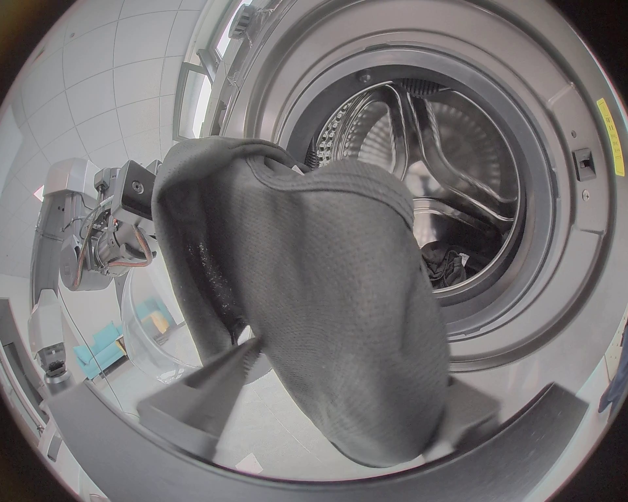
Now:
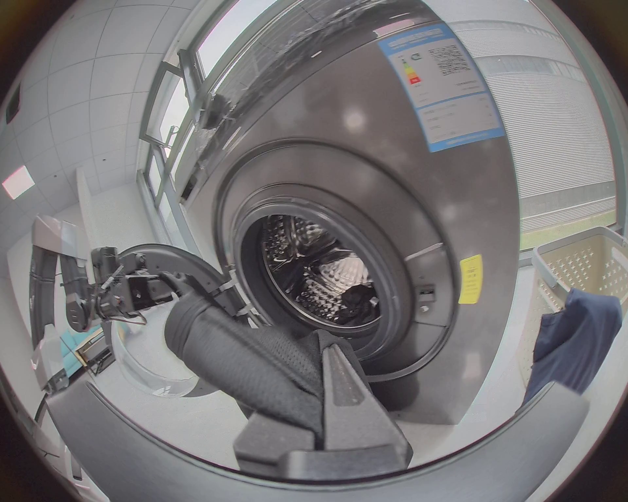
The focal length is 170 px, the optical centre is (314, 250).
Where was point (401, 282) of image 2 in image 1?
[555, 144]
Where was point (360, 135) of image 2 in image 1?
out of view
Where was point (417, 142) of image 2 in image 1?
out of view
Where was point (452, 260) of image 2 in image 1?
moved
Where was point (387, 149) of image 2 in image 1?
out of view
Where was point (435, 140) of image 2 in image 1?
out of view
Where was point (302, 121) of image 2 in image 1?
out of view
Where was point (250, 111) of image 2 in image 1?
out of view
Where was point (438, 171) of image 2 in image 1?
out of view
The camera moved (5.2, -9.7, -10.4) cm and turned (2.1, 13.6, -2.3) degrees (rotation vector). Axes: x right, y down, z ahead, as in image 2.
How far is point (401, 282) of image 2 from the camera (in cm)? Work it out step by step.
In image 1: (555, 144)
Lens distortion: too large to triangulate
Estimated depth ≈ 17.2 cm
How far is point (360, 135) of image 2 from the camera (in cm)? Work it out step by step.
In image 1: out of view, so can't triangulate
Estimated depth ≈ 12.6 cm
